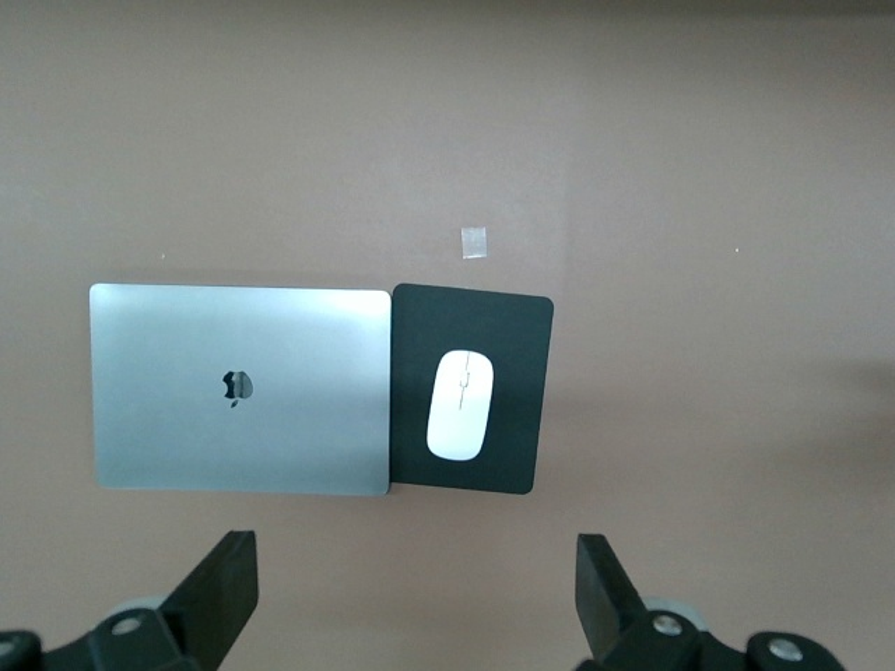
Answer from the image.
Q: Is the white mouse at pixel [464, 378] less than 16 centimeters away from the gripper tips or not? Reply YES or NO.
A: NO
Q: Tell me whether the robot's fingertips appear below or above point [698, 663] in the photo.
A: above
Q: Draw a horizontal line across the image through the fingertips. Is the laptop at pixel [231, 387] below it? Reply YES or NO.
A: NO
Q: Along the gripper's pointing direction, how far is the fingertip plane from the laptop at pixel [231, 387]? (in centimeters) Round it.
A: approx. 38 centimeters
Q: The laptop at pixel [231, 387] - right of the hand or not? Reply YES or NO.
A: NO
